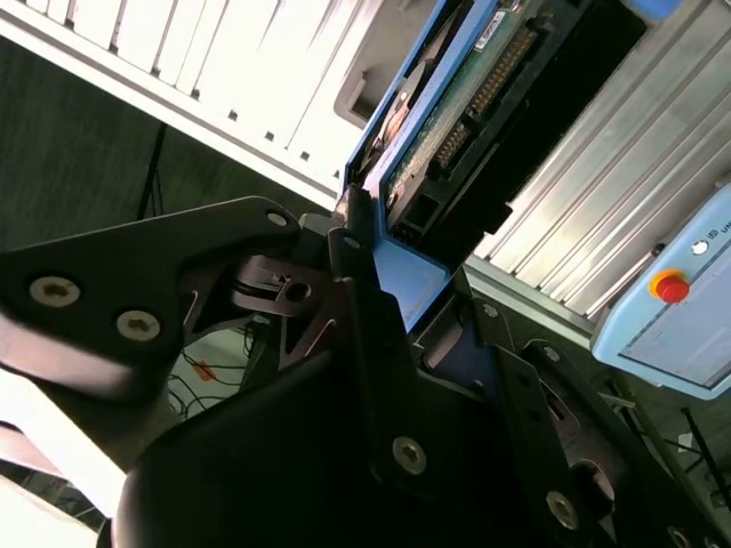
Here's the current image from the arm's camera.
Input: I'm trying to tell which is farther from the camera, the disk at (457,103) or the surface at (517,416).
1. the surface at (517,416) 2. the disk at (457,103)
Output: 2. the disk at (457,103)
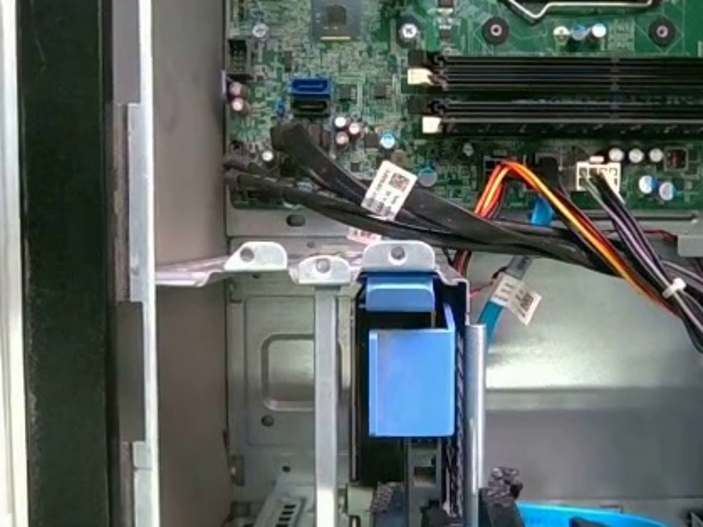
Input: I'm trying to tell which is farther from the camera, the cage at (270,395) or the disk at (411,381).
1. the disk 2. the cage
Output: 2. the cage
